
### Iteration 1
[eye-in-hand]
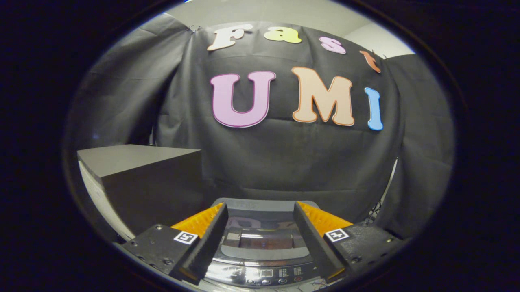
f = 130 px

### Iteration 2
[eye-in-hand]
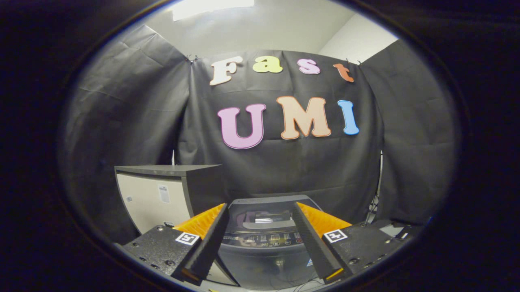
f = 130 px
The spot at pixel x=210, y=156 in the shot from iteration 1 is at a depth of sixteen inches.
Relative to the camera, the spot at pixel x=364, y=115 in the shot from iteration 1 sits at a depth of fourteen inches.
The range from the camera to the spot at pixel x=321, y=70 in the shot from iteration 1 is fourteen inches.
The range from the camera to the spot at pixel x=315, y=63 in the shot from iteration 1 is fourteen inches.
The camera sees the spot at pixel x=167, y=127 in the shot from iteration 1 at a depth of sixteen inches.
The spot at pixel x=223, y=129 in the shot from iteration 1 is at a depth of sixteen inches.
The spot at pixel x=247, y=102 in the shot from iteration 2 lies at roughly thirty inches from the camera.
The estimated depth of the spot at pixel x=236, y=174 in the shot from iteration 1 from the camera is sixteen inches.
